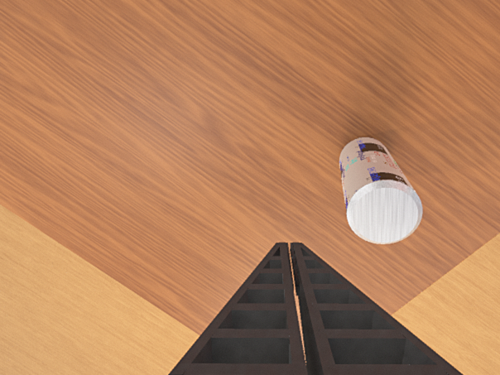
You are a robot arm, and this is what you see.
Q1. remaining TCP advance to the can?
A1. 0.075m

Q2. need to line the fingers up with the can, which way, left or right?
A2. right

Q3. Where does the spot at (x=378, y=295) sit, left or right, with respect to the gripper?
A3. right

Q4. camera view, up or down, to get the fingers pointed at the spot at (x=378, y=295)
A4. down

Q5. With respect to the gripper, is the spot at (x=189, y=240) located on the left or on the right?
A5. left

